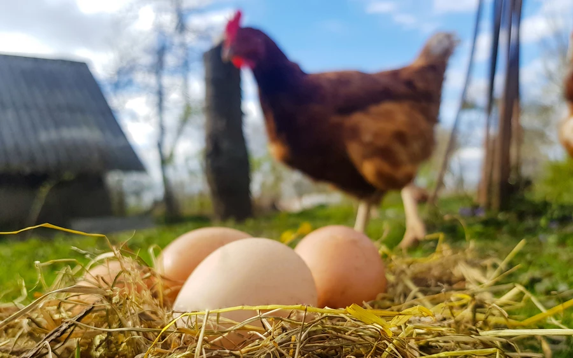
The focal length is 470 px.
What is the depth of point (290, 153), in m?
0.720
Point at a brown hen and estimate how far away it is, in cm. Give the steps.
Position in the image: (349, 118)
Edge pixels: (223, 55), (427, 158)
Span in pixels = √((427 − 223)² + (158 − 55)²) = 229 px
True span ≈ 35.0 cm
Depth = focal length × true span ÷ span in pixels = 470 × 35.0 ÷ 229 = 71.8 cm
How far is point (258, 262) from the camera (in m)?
0.357
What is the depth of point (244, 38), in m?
0.736
